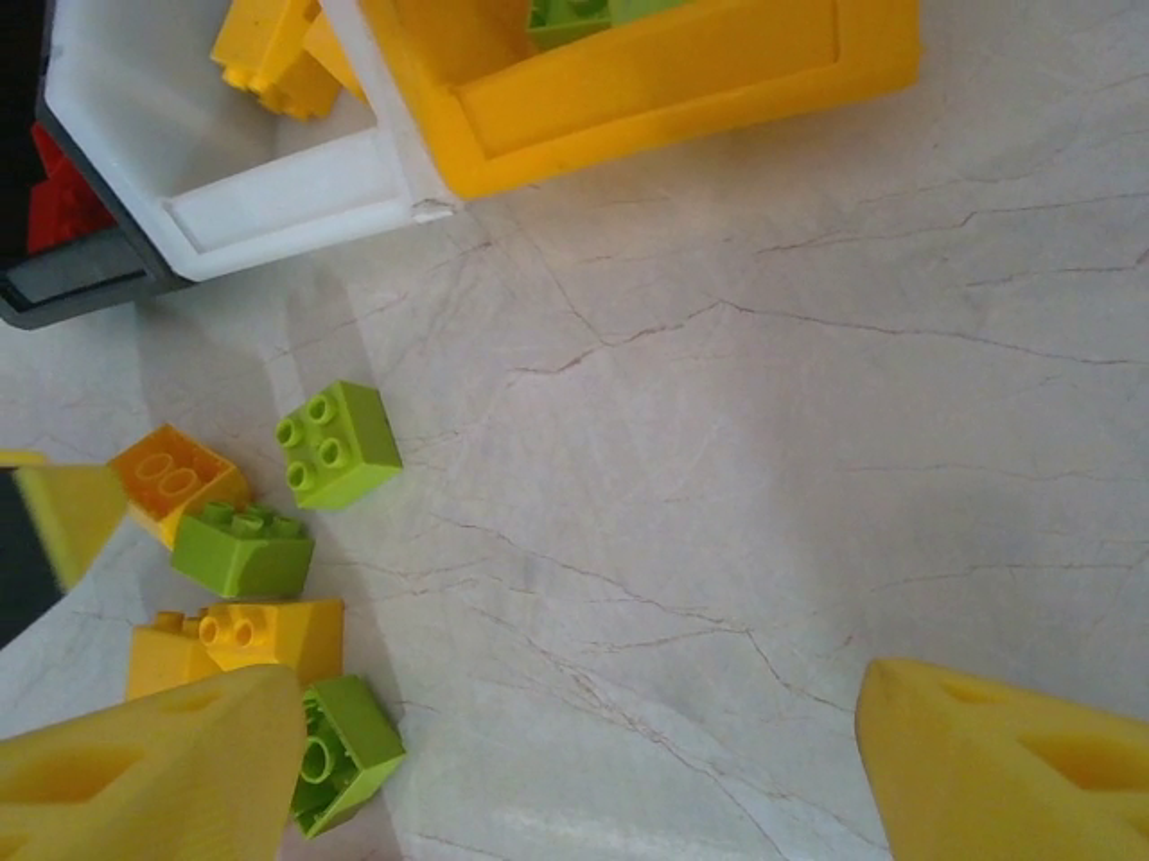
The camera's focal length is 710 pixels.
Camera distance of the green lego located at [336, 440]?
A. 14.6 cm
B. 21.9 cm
B

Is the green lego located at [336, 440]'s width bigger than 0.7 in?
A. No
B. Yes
B

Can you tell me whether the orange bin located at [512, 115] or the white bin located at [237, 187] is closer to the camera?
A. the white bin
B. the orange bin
B

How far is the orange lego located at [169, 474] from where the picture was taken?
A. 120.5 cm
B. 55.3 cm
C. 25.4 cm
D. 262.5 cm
C

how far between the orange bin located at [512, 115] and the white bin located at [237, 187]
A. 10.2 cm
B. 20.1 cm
A

